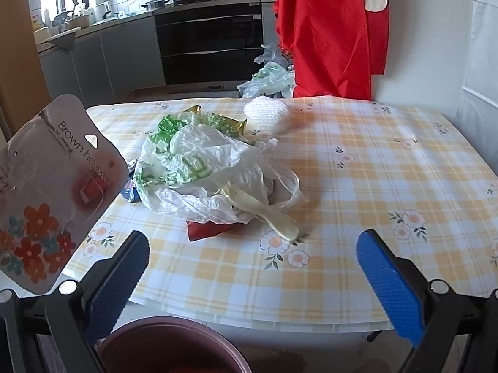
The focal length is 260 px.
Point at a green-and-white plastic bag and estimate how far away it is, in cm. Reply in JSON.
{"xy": [193, 154], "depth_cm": 33.5}
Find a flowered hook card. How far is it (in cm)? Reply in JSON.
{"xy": [41, 196], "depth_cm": 15.7}
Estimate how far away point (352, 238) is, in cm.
32.2
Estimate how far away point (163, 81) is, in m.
2.190
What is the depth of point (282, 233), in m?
0.325
